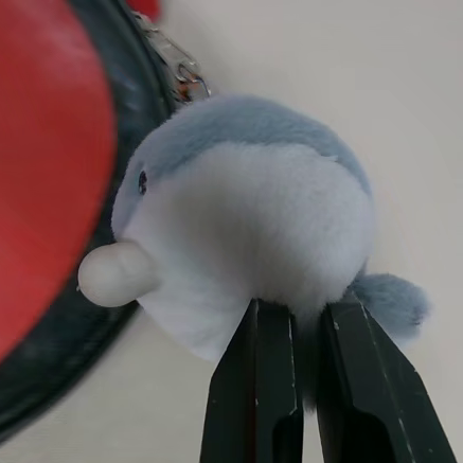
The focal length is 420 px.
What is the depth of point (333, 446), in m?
0.069
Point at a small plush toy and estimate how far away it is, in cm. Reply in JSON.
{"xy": [248, 244], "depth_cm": 8.6}
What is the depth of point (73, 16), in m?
0.158
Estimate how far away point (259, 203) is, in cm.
8.6
